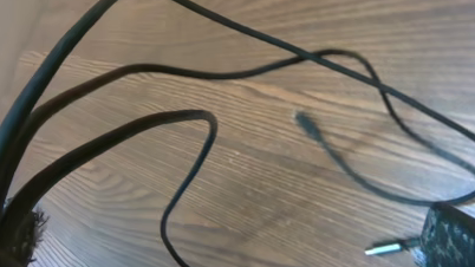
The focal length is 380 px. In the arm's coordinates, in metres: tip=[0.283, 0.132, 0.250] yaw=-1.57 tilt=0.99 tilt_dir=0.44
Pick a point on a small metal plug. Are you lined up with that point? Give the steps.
Small metal plug: at (382, 249)
Going straight down, the gripper lands at: (425, 245)
Gap right in the picture ~ -0.034 m
Gap up in the picture ~ -0.003 m
Picture right, in the arm's axes = (cos(yaw), sin(yaw)) = (cos(-1.57), sin(-1.57)) = (0.001, -1.000)
Picture up, in the arm's axes = (-sin(yaw), cos(yaw)) = (1.000, 0.001)
Move = gap right * picture right + gap up * picture up = -0.034 * (0.001, -1.000) + (-0.003) * (1.000, 0.001) = (-0.003, 0.034) m
New position = tip + move = (0.283, 0.132) + (-0.003, 0.034) = (0.280, 0.166) m
Length of the move = sqrt((-0.003)**2 + 0.034**2) = 0.034 m
Lined up (within 0.02 m)? 0.034 >= 0.02, so no
